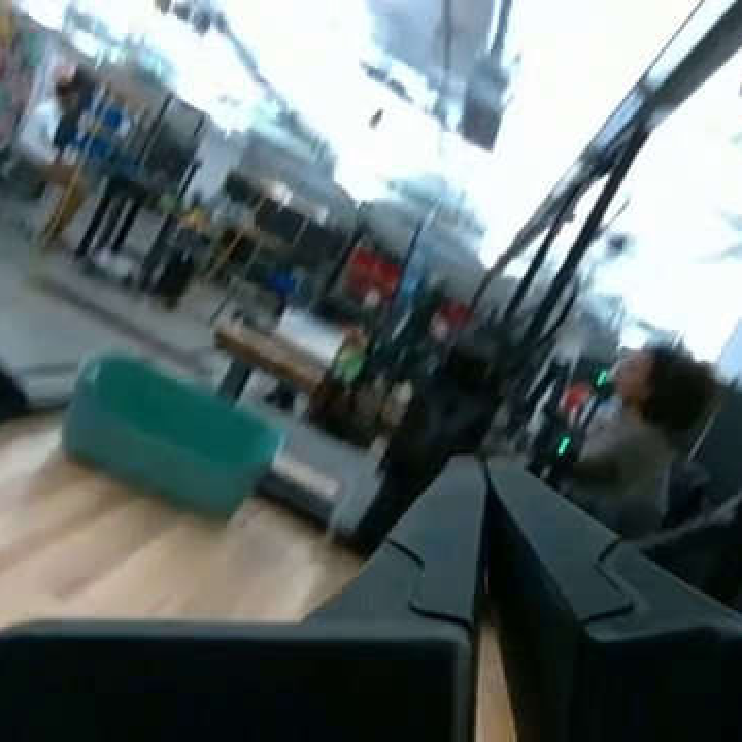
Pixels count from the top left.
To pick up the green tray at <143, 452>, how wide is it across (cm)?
18.5
